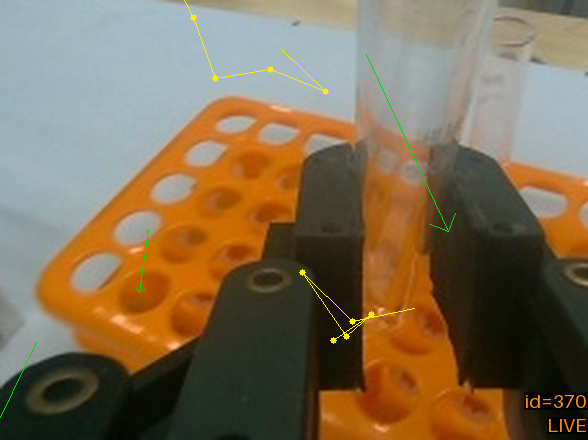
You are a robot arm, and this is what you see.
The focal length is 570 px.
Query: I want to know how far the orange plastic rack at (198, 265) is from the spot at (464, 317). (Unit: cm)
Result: Measured point to point, the orange plastic rack at (198, 265) and the spot at (464, 317) are 13.6 centimetres apart.
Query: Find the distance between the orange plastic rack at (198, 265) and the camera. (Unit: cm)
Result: Looking through the camera, the orange plastic rack at (198, 265) is about 20.1 centimetres away.
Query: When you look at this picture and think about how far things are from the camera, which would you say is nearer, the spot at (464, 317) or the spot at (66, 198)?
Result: Comparing the spot at (464, 317) and the spot at (66, 198), the smaller distance from the camera belongs to the spot at (464, 317).
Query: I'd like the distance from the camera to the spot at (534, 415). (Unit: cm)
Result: The spot at (534, 415) sits 7.0 centimetres from the camera.
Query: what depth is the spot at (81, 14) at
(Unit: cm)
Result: In camera coordinates, the spot at (81, 14) has a depth of 45.8 centimetres.
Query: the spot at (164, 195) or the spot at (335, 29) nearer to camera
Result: Of the spot at (164, 195) and the spot at (335, 29), nearest the camera position is the spot at (164, 195).
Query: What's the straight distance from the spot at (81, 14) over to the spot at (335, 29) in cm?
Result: The Euclidean distance from the spot at (81, 14) to the spot at (335, 29) measures 21.0 centimetres.
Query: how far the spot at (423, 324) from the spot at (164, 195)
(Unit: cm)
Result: The distance from the spot at (423, 324) to the spot at (164, 195) is 11.8 centimetres.
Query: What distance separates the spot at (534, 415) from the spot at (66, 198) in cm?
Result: The distance separating the spot at (534, 415) and the spot at (66, 198) is roughly 28.6 centimetres.
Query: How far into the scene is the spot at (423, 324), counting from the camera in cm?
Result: In camera coordinates, the spot at (423, 324) has a depth of 17.1 centimetres.
